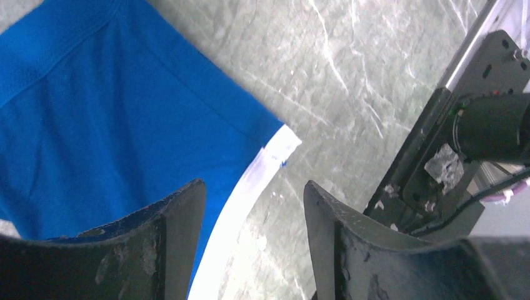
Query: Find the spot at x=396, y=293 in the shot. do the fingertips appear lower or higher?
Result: The fingertips are higher in the shot.
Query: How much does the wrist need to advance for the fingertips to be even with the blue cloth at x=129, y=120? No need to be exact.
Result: Something like 5 cm.
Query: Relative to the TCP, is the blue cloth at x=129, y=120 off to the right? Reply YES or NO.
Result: NO
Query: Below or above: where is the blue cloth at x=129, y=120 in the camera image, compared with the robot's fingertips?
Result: In the camera image, the blue cloth at x=129, y=120 is above the robot's fingertips.
